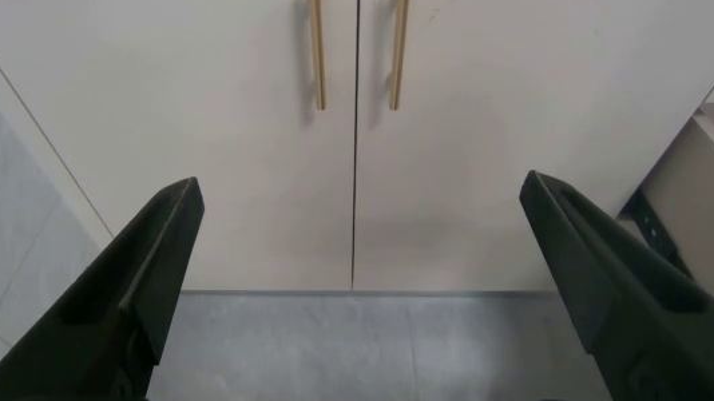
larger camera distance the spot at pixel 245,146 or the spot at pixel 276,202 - The spot at pixel 276,202.
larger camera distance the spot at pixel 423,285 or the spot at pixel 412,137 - The spot at pixel 423,285.
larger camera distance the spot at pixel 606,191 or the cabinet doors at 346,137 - The spot at pixel 606,191.
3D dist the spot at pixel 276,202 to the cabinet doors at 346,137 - 15.2 centimeters.
